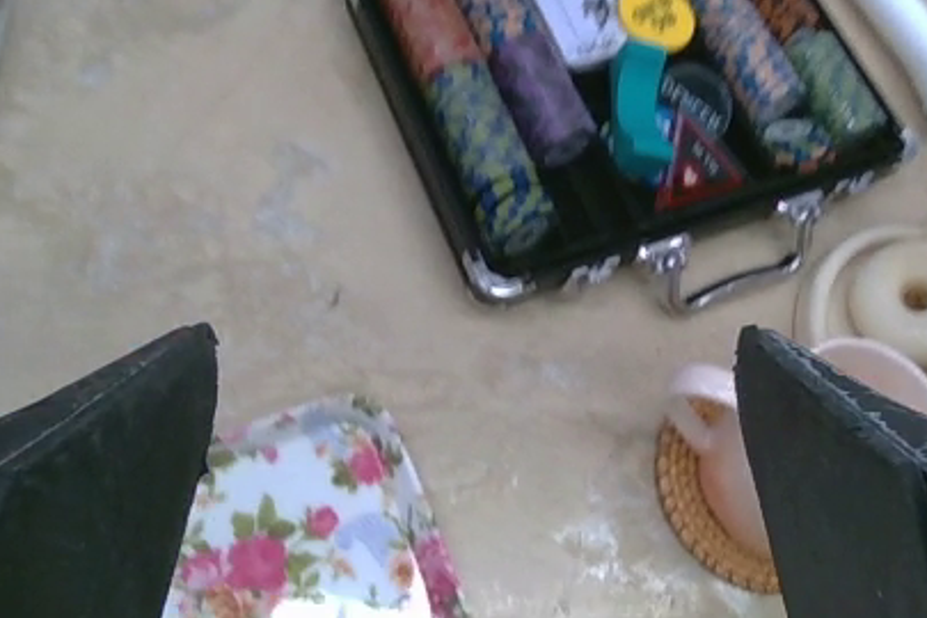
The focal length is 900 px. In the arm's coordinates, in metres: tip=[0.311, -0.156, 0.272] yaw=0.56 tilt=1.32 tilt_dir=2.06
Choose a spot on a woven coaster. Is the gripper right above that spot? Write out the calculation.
Woven coaster: pixel (703, 536)
Where the gripper would land: (327, 533)
Offset right in the picture ~ 0.177 m
Offset up in the picture ~ 0.005 m
Picture right, in the arm's axes = (cos(yaw), sin(yaw)) = (cos(0.56), sin(0.56)) = (0.847, 0.531)
Picture up, in the arm's axes = (-sin(yaw), cos(yaw)) = (-0.531, 0.847)
Move = offset right * picture right + offset up * picture up = 0.177 * (0.847, 0.531) + 0.005 * (-0.531, 0.847) = (0.147, 0.098) m
Target = tip + move = (0.311, -0.156) + (0.147, 0.098) = (0.458, -0.058) m
Distance to move = sqrt(0.147**2 + 0.098**2) = 0.177 m
Lined up (within 0.02 m)? 0.177 >= 0.02, so no
